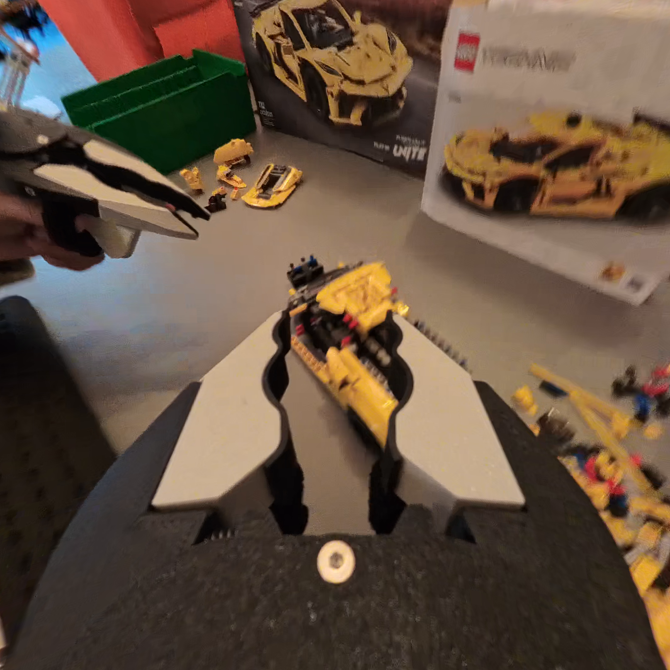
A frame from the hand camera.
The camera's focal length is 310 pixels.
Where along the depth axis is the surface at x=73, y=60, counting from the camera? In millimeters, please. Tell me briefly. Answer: From where the picture was taken, the surface at x=73, y=60 is about 1165 millimetres away.
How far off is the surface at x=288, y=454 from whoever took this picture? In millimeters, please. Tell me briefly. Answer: Measured from the camera, the surface at x=288, y=454 is 73 millimetres away.
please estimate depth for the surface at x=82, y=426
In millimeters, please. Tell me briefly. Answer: Measured from the camera, the surface at x=82, y=426 is 284 millimetres away.
